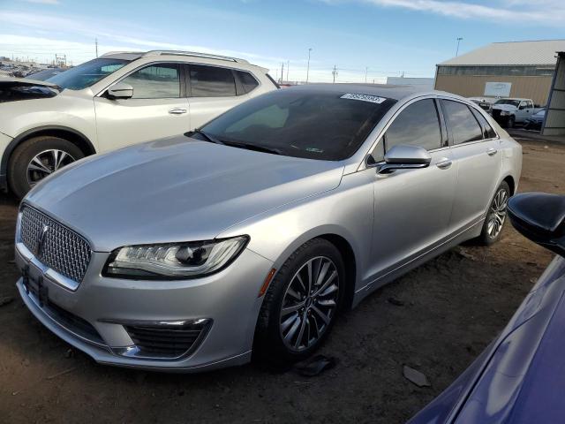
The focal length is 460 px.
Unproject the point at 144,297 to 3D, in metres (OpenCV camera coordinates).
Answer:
(-0.62, 0.38, 2.05)

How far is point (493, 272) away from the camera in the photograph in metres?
4.22

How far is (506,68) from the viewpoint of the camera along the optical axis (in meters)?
43.1

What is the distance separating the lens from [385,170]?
292 centimetres

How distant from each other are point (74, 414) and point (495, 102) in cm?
3030

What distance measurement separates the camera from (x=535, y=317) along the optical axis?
137cm

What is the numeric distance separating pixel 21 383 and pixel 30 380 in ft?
0.14

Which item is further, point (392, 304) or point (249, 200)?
point (392, 304)

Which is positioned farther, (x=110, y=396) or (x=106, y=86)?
(x=106, y=86)

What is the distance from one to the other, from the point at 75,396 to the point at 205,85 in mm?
4659

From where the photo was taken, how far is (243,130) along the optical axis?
3510 mm

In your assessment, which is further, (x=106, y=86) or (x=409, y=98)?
(x=106, y=86)

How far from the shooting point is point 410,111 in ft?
11.2

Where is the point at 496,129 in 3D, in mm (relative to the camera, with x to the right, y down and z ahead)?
(2165, -835, 4625)

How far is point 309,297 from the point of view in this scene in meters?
2.59

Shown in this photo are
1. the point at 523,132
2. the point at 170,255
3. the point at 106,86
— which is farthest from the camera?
the point at 523,132

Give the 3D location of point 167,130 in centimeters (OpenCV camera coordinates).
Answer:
(-143, -101, 568)

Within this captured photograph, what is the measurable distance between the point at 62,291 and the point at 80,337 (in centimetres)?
25

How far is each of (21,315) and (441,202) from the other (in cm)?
306

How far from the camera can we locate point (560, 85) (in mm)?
20953

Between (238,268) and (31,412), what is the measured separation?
121 centimetres

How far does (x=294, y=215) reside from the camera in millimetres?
2348

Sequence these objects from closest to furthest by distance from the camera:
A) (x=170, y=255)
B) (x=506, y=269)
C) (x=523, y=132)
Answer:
(x=170, y=255), (x=506, y=269), (x=523, y=132)
